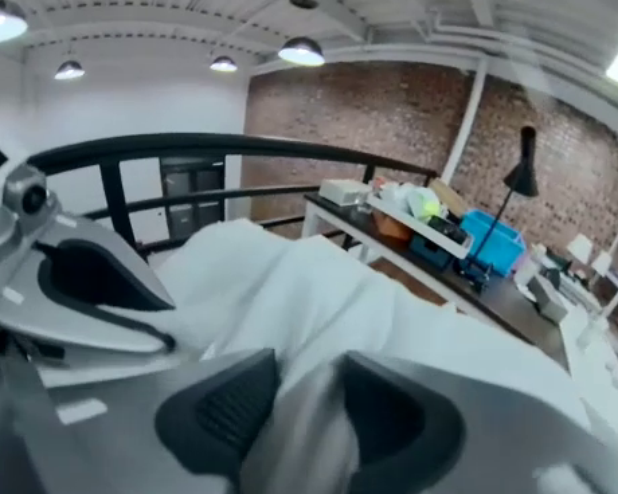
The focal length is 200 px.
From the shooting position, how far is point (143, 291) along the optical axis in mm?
112

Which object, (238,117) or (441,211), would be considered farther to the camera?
(238,117)

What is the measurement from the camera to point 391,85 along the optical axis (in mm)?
2370

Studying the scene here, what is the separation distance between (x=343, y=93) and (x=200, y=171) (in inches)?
179.31

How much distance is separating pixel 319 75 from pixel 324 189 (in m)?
3.78

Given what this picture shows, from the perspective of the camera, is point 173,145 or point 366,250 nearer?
point 173,145

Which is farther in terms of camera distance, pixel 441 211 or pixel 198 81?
pixel 198 81

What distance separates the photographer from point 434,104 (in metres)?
2.05

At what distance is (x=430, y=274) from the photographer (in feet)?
1.91

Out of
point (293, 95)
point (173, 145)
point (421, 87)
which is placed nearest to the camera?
point (173, 145)

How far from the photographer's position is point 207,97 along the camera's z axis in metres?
4.35

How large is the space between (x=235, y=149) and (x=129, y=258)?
69.7 centimetres

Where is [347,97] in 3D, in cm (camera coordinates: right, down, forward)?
(63.9, -251.8, 294.4)

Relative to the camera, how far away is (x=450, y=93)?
1.86m

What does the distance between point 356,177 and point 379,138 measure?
0.72 meters

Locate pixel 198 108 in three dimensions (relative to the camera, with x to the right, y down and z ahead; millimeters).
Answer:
(-2901, -3677, 4358)

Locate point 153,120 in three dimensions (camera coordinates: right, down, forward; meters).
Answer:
(-3.780, -3.136, 3.778)

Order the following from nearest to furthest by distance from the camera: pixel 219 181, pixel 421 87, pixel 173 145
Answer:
pixel 173 145 → pixel 421 87 → pixel 219 181

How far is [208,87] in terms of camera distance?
4.21 meters

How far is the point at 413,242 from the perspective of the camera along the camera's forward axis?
2.096 ft

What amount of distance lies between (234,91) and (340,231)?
5.84m

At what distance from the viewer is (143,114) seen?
3.53 m

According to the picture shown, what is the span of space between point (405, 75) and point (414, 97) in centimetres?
37.5
